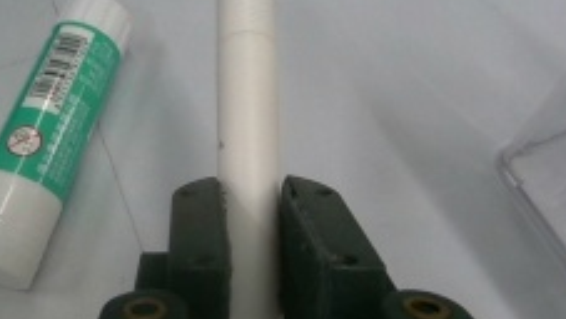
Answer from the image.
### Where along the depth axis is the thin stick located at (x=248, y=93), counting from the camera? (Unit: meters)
approximately 0.10 metres

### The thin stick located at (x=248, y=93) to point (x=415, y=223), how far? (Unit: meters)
approximately 0.09 metres

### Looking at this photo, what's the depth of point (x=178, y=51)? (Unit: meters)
approximately 0.19 metres

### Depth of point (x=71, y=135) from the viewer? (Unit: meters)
approximately 0.15 metres

